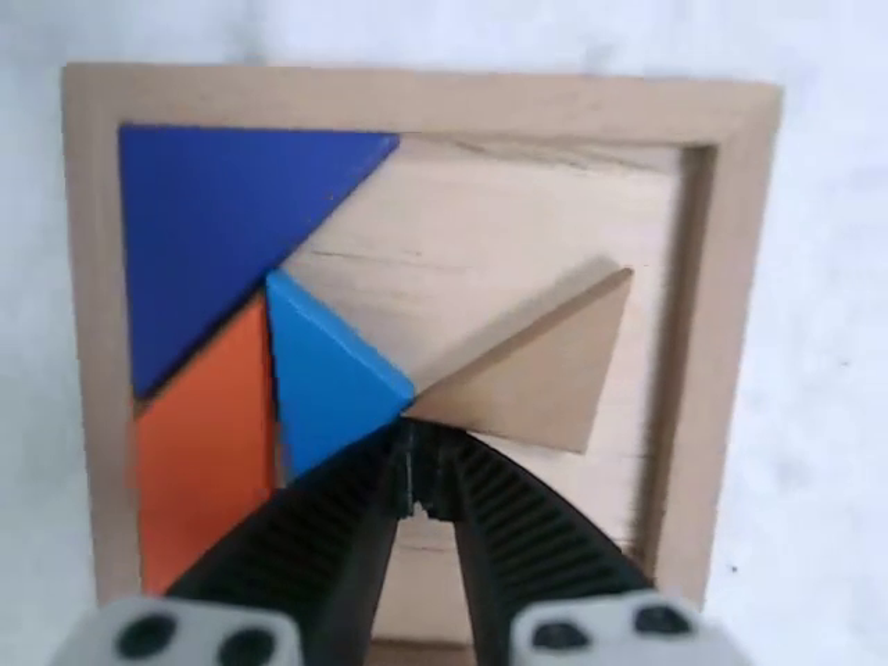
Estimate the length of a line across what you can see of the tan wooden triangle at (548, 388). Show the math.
Physical size ≈ 2.6 cm
Edge pixels: (515, 336), (585, 447)
Size in the image = √((585 - 515)² + (447 - 336)²) = 131 px
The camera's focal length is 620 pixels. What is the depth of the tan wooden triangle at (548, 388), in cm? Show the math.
Distance = focal length · physical size / size in the image = 620 · 2.6 / 131 = 12.3 cm
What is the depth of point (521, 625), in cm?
7.4
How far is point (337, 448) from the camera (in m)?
0.126
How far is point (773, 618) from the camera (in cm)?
13.4
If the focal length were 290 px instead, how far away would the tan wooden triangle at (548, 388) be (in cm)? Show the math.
Distance = focal length · physical size / size in the image = 290 · 2.6 / 131 = 5.8 cm
